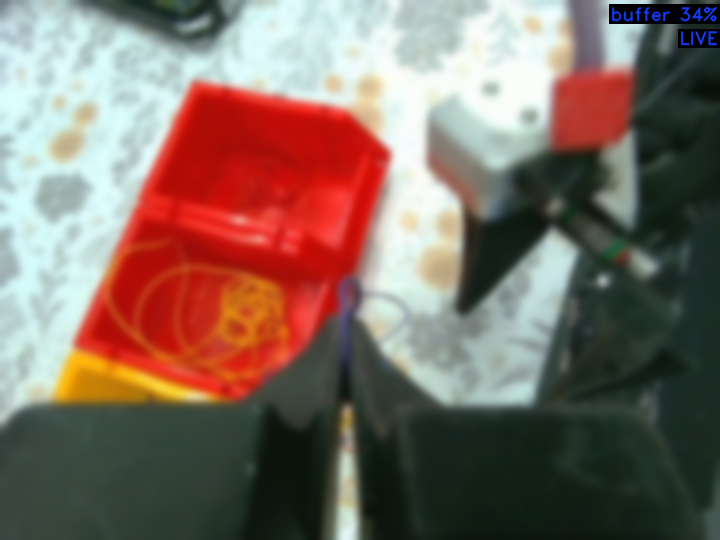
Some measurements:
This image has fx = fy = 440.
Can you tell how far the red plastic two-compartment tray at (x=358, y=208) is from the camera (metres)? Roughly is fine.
0.38 metres.
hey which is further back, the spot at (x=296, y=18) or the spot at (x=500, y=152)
The spot at (x=296, y=18).
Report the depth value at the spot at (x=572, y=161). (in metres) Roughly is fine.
0.14 metres.
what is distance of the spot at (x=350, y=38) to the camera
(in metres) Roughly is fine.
0.48 metres.
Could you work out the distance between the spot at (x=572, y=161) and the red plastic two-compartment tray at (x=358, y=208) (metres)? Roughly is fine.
0.25 metres.
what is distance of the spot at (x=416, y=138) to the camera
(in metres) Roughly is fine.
0.44 metres.
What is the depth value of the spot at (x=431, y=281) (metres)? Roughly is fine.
0.40 metres.
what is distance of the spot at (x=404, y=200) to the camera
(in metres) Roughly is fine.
0.42 metres.
